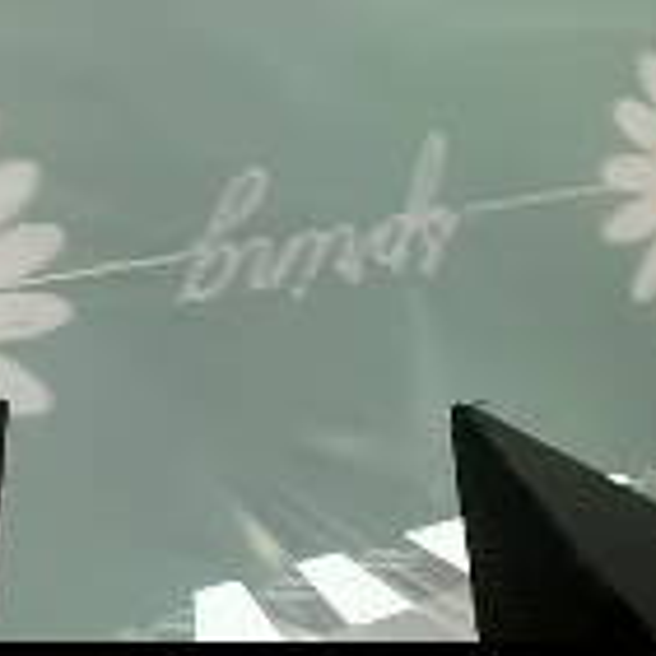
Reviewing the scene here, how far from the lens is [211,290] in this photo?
12.79 inches

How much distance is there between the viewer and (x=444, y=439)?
1.244 feet

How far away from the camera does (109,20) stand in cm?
29.5

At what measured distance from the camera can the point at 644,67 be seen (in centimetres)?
39.4

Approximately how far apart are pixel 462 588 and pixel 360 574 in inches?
1.68

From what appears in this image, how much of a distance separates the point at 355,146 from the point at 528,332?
0.313 ft

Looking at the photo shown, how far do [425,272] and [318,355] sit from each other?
46 millimetres

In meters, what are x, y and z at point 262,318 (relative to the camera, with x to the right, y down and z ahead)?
(-0.020, -0.003, 0.335)

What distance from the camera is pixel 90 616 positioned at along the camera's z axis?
325 mm

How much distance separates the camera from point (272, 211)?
33.0 centimetres

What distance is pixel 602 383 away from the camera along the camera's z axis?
41.1 centimetres

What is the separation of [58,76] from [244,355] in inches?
3.89

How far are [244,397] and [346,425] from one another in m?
0.039

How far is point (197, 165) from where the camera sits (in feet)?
1.034

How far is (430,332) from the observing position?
0.368 m

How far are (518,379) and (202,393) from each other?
0.390 ft

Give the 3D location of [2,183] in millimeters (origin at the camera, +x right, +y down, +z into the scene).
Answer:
(-85, -38, 287)

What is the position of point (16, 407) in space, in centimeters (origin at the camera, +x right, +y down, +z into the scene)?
(-8.5, 2.2, 30.1)
